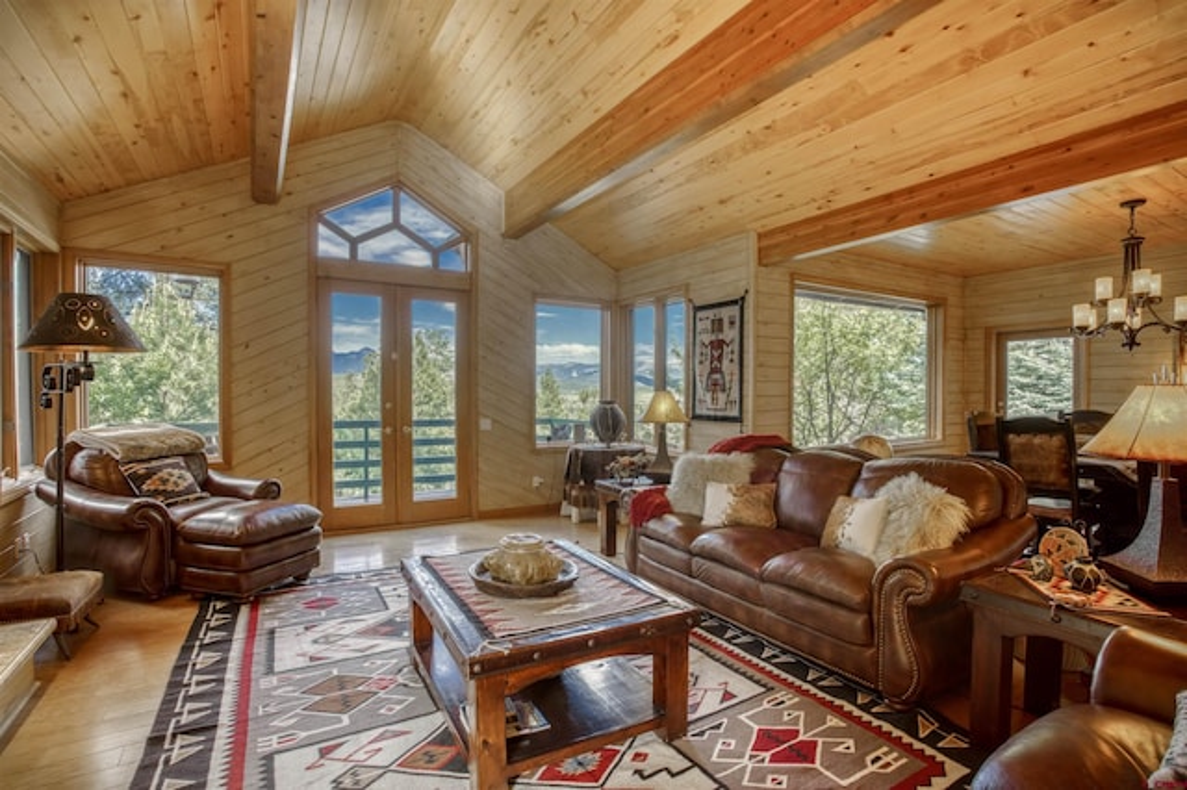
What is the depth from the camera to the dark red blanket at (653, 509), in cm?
404.3
